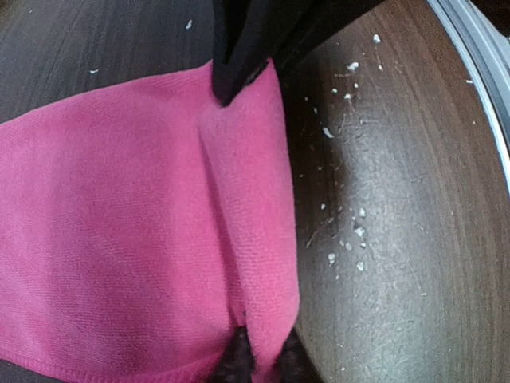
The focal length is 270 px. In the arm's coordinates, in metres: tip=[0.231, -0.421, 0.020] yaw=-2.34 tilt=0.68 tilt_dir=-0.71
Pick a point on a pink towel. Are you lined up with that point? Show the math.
Pink towel: pixel (147, 242)
Going straight down, the gripper lands at: (264, 338)
Gap right in the image ~ -0.048 m
Gap up in the image ~ 0.036 m
Image right, in the arm's axes = (cos(yaw), sin(yaw)) = (cos(-2.34), sin(-2.34)) = (-0.696, -0.718)
Image up, in the arm's axes = (-sin(yaw), cos(yaw)) = (0.718, -0.696)
Move = gap right * image right + gap up * image up = -0.048 * (-0.696, -0.718) + 0.036 * (0.718, -0.696) = (0.059, 0.009) m
Target = tip + move = (0.231, -0.421) + (0.059, 0.009) = (0.290, -0.412) m
Distance to move = sqrt(0.059**2 + 0.009**2) = 0.060 m
Lined up (within 0.02 m)? 0.060 >= 0.02, so no
